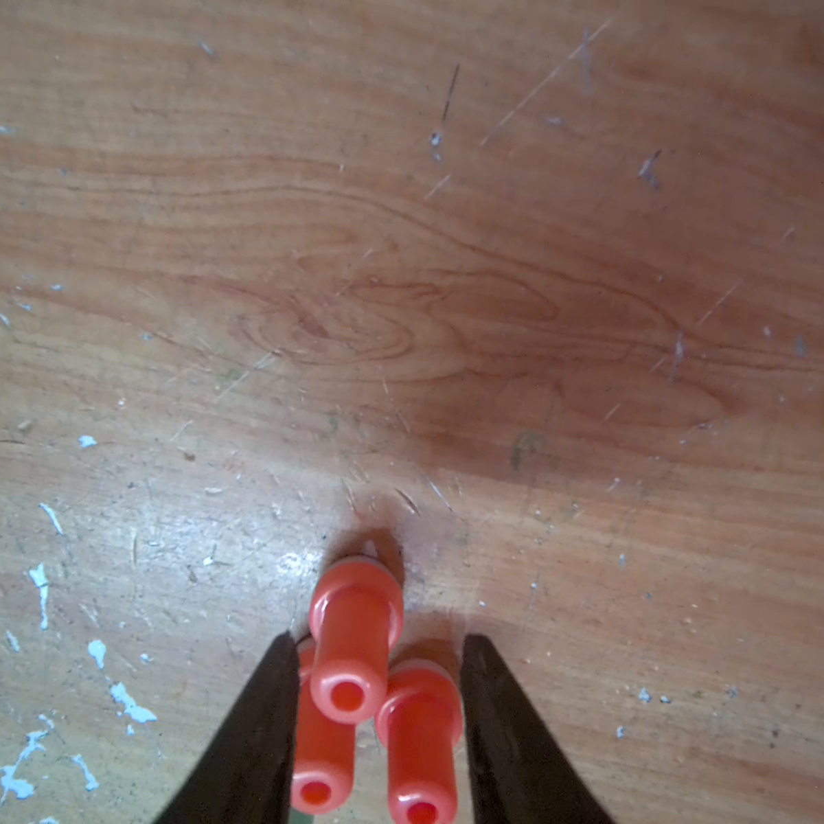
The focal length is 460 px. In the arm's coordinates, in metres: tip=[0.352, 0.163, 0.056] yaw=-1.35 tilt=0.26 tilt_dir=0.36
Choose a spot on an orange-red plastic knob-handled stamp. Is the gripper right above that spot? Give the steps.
Orange-red plastic knob-handled stamp: at (356, 616)
Where the gripper would land: (389, 569)
Error right in the image ≈ -0.007 m
Error up in the image ≈ -0.005 m
Image right, in the arm's axes = (cos(yaw), sin(yaw)) = (cos(-1.35), sin(-1.35)) = (0.219, -0.976)
Image up, in the arm's axes = (-sin(yaw), cos(yaw)) = (0.976, 0.219)
Move = error right × image right + error up × image up = -0.007 × (0.219, -0.976) + (-0.005) × (0.976, 0.219) = (-0.006, 0.006) m
Target = tip + move = (0.352, 0.163) + (-0.006, 0.006) = (0.346, 0.169) m
Length of the move = √((-0.006)² + 0.006²) = 0.008 m
Lined up (within 0.02 m)? 0.008 < 0.02, so yes
